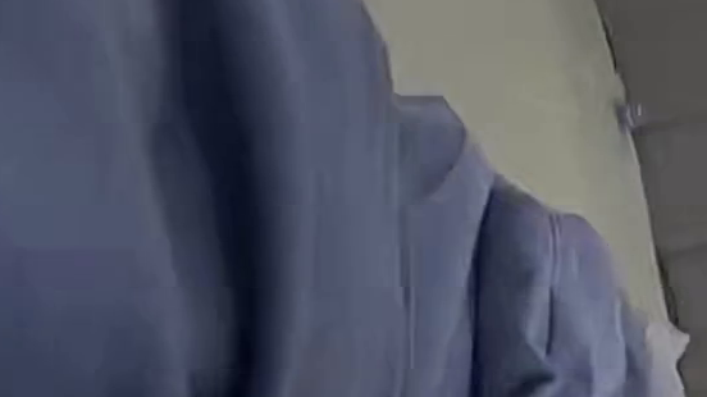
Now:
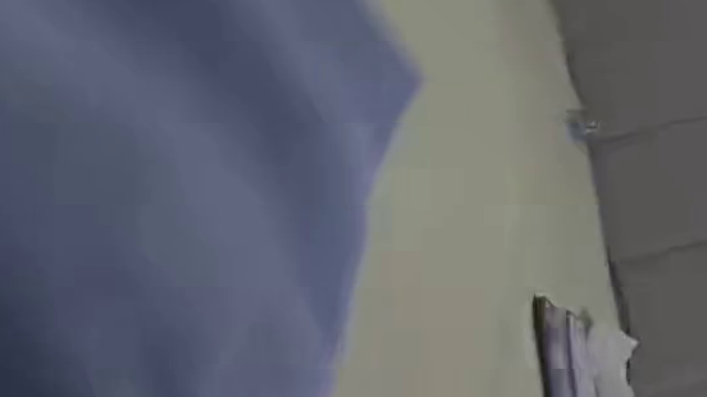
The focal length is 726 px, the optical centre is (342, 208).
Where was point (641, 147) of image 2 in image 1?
[685, 135]
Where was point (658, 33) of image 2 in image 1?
[700, 16]
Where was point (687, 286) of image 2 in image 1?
out of view
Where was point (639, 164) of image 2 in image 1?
[684, 152]
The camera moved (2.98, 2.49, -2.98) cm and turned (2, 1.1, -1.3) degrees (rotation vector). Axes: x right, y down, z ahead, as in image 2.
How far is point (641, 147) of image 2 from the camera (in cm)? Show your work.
Match in image 1: (685, 135)
Lens distortion: too large to triangulate
Estimated depth ≈ 86.6 cm
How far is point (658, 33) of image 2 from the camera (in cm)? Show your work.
Match in image 1: (700, 16)
Lens distortion: too large to triangulate
Estimated depth ≈ 89.9 cm
